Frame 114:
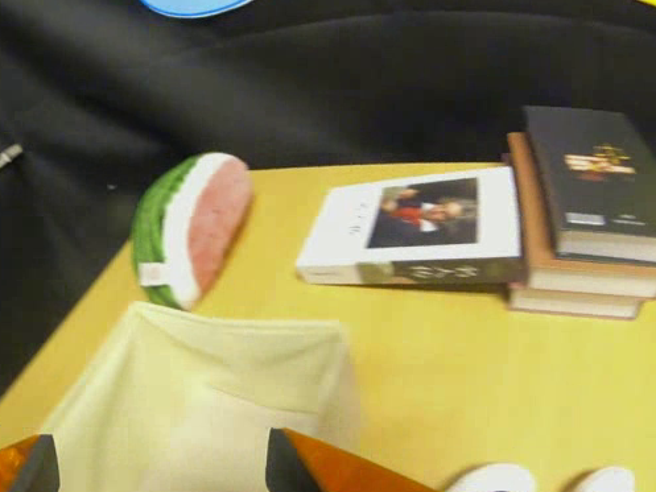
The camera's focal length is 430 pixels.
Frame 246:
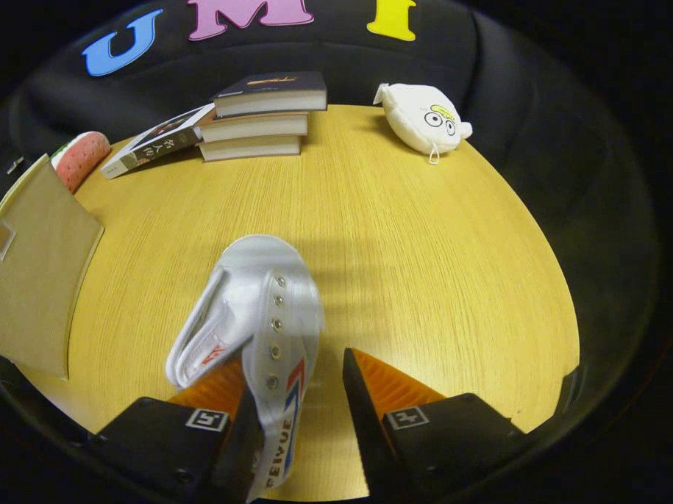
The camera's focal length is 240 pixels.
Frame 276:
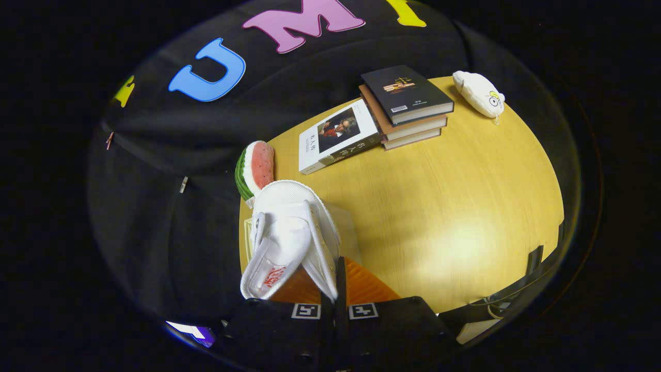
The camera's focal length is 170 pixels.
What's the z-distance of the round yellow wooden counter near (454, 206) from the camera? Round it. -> 0.31m
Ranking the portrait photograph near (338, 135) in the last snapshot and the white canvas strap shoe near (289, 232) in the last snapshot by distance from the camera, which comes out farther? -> the portrait photograph
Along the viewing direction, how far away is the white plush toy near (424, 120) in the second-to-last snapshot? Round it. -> 0.31m
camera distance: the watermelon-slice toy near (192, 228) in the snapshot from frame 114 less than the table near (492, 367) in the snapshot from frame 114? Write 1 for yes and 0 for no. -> 0
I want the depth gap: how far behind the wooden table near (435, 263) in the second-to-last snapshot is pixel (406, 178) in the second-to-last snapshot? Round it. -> 0.08m
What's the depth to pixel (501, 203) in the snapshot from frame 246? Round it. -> 0.30m
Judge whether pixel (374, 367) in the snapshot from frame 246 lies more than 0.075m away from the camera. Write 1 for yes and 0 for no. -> 1
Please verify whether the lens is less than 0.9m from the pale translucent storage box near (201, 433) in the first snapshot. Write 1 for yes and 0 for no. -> 1
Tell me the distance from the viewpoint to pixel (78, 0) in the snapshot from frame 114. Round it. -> 0.63m
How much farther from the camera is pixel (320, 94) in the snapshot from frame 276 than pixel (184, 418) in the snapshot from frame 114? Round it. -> 0.19m
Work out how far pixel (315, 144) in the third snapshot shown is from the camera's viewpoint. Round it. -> 0.49m
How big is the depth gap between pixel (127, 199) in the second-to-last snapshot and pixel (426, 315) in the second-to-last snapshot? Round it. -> 0.08m
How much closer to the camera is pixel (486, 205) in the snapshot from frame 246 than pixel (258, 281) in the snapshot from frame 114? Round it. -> 0.29m
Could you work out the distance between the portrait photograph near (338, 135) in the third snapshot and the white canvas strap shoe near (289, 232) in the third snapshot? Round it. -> 0.38m
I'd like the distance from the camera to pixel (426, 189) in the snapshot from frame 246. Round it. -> 0.31m
